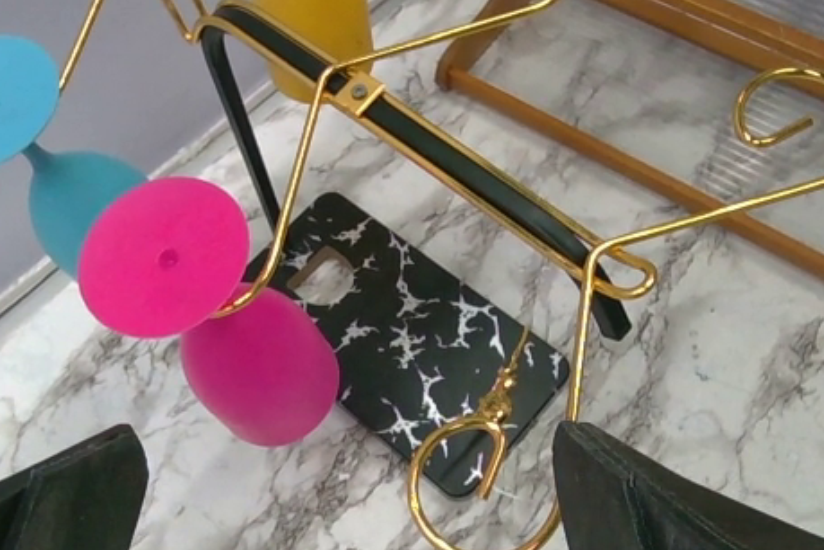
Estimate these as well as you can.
In this image, is the gold hook at pixel (632, 238) less than 4 inches from the tips of the fingers?
Options: Yes | No
Answer: No
